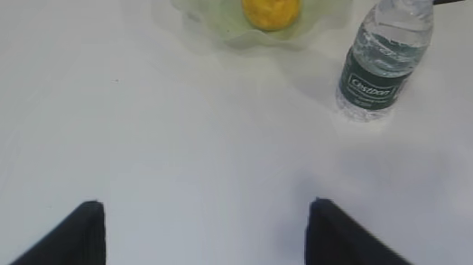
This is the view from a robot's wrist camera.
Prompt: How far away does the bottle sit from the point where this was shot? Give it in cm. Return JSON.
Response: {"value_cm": 37.2}

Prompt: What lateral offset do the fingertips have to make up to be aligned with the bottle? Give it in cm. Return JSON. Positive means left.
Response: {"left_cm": -16.0}

